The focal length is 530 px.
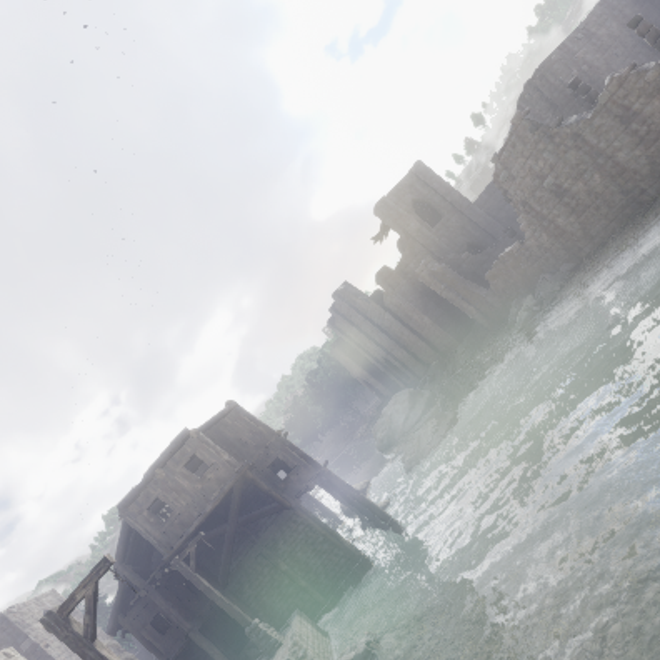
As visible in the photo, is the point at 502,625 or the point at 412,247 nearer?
the point at 502,625

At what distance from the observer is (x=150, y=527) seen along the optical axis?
2185cm

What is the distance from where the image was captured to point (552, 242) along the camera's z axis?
97.9 ft

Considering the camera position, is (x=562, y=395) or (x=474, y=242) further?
(x=474, y=242)

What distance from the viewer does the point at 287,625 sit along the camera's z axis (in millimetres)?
18821

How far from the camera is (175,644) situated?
24.4 m

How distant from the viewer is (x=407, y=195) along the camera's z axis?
47.8 meters

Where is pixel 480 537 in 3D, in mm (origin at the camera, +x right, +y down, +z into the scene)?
(4366, 6002, 14528)

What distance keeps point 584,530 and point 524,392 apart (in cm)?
1403

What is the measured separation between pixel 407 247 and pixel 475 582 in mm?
36403

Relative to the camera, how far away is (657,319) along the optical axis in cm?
1613

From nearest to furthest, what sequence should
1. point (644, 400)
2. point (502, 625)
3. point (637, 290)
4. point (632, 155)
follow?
point (502, 625) → point (644, 400) → point (637, 290) → point (632, 155)

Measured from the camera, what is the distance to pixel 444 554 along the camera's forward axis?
52.6 feet

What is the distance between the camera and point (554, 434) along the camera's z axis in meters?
16.3

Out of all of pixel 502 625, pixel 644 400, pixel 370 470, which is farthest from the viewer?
pixel 370 470

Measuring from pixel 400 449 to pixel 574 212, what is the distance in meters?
23.8

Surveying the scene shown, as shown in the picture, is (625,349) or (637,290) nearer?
(625,349)

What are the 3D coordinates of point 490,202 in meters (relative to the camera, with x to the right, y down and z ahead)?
(14.06, -10.68, 48.18)

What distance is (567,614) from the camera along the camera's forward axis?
8.26 metres

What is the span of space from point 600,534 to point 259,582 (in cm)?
1780

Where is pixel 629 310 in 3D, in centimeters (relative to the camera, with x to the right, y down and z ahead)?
(1081, -59, 1926)

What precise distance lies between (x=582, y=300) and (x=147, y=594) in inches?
957

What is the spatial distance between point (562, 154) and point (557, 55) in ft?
43.7
